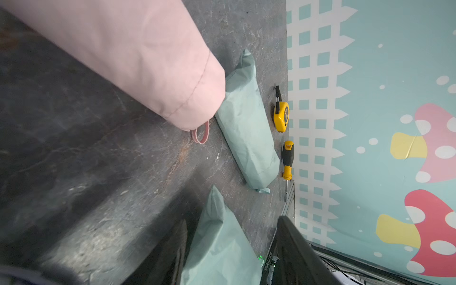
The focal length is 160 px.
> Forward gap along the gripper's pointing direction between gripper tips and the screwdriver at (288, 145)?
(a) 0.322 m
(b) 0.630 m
(a)
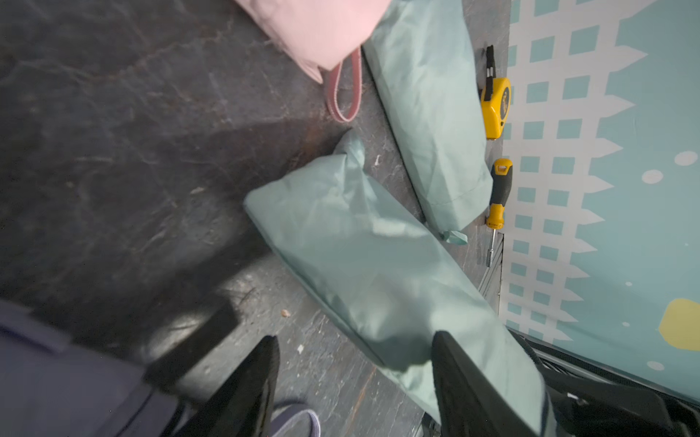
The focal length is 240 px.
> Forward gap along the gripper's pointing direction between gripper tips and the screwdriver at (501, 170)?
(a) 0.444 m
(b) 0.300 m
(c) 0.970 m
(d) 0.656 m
(b)
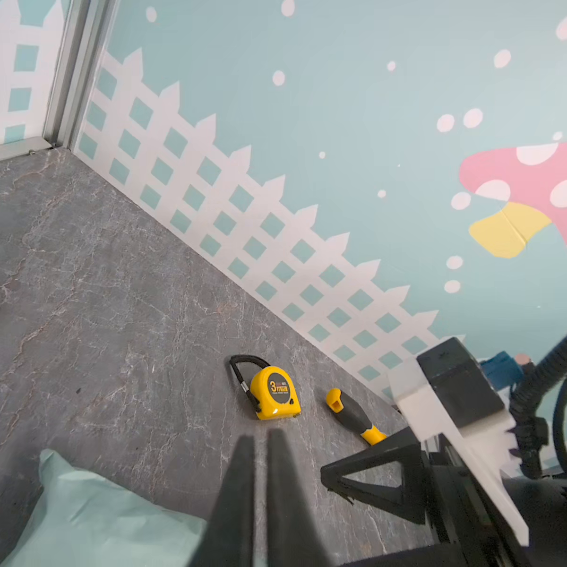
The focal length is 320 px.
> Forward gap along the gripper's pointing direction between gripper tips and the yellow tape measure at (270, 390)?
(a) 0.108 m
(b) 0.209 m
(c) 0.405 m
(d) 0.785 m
(b)
